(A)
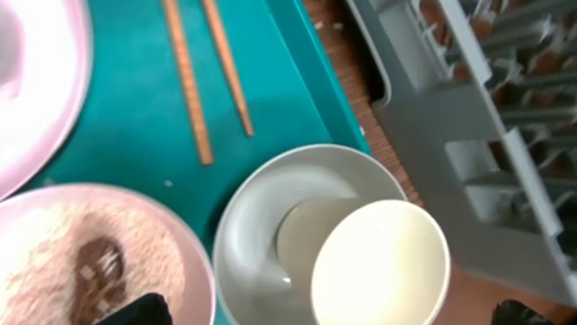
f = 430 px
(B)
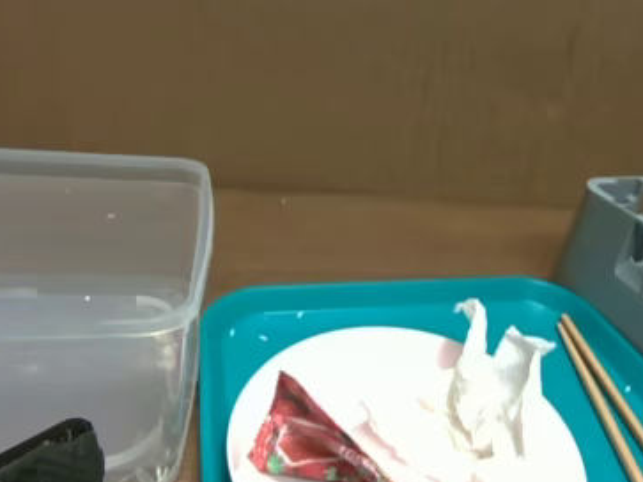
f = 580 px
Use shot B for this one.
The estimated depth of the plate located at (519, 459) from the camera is 30 cm.
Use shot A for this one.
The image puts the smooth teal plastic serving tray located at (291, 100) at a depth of 27 cm.
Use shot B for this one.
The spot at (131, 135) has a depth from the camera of 58 cm.
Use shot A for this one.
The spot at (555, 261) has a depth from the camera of 22 cm.
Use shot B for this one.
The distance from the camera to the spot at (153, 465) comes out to 28 cm.
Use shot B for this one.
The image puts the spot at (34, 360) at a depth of 23 cm.
